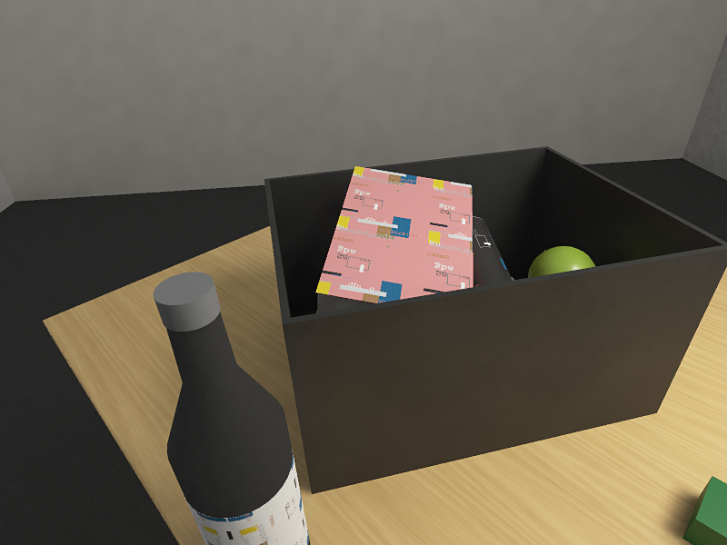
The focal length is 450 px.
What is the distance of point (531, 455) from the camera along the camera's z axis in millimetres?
482

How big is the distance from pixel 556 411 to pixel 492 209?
1.029 feet

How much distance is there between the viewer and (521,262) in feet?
2.440

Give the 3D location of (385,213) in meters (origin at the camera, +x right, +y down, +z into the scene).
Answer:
(0.025, -0.066, 0.500)

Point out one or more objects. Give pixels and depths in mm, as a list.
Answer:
- bottle (226,429): 262 mm
- book (398,241): 470 mm

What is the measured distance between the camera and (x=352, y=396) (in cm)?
39.2

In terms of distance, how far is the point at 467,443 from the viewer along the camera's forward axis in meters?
0.469

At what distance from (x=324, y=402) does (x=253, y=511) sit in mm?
113

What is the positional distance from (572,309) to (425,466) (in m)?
0.221

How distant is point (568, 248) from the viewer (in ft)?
1.788

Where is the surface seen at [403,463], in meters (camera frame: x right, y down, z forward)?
(0.040, 0.195, 0.462)

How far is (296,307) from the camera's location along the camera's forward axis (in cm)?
69.1

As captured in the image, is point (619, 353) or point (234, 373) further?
point (619, 353)

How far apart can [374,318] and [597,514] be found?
297mm

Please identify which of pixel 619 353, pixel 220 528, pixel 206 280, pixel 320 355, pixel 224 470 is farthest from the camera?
pixel 619 353

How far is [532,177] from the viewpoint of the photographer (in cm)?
66.3

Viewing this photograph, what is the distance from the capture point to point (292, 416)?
53.7 centimetres

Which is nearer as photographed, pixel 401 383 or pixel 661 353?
pixel 401 383
